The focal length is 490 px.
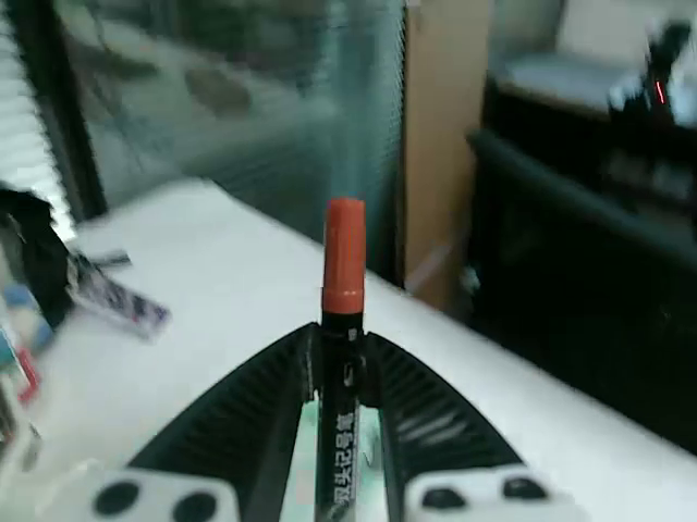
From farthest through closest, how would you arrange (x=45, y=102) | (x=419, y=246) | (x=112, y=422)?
(x=419, y=246) → (x=45, y=102) → (x=112, y=422)

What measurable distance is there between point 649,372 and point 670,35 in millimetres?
837

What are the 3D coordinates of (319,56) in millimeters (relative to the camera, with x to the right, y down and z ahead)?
(-82, -437, 1045)

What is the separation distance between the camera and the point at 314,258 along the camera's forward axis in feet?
2.361

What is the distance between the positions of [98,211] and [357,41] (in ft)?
2.247

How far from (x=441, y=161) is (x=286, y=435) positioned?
147.9 cm

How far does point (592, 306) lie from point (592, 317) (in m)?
0.019

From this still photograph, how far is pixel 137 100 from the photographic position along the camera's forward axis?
76.4cm

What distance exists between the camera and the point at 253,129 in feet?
3.220

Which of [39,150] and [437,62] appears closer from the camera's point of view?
[39,150]

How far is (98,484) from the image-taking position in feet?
0.245

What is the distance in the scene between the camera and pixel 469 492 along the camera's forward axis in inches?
2.97

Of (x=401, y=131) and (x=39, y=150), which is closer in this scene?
(x=39, y=150)

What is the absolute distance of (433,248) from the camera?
1.708 m

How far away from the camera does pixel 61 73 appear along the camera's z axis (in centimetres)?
64.2

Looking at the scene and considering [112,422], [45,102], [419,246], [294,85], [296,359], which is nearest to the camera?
[296,359]

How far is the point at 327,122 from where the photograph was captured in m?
1.145

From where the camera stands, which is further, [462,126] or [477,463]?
[462,126]

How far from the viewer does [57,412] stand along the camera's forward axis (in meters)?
0.483

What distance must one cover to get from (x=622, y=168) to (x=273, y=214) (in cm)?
95.3

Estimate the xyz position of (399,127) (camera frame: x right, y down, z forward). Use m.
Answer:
(0.113, -0.371, 1.362)

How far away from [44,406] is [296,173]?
0.748 metres

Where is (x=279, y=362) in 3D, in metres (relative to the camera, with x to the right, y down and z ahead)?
(-0.019, 0.024, 0.115)
